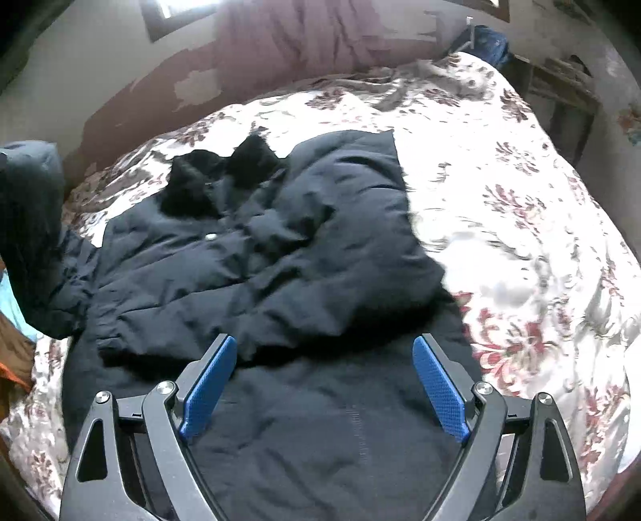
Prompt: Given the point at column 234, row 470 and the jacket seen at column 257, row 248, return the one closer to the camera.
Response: the point at column 234, row 470

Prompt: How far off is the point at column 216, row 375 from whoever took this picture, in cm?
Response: 8.8 cm

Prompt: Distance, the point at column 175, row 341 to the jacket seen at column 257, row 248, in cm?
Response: 14.1 cm

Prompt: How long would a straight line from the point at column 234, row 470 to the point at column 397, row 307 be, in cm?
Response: 20.0 cm

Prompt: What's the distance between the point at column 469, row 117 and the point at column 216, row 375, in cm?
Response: 86.6 cm

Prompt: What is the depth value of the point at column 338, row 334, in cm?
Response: 20.3 cm

